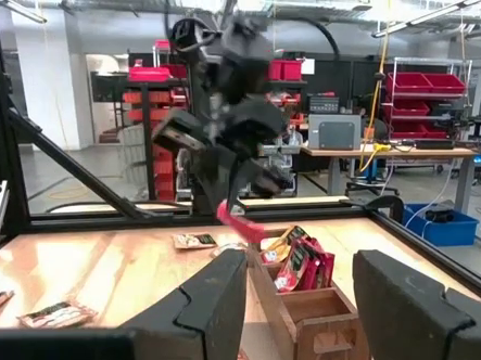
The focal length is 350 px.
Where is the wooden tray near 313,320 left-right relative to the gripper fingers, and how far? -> 3.4 centimeters right
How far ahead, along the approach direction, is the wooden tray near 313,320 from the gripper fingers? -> 16.9 centimeters
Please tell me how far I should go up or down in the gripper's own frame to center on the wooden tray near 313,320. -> 16.7 centimeters down
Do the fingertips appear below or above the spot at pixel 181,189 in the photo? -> below
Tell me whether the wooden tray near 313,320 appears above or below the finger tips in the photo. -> below
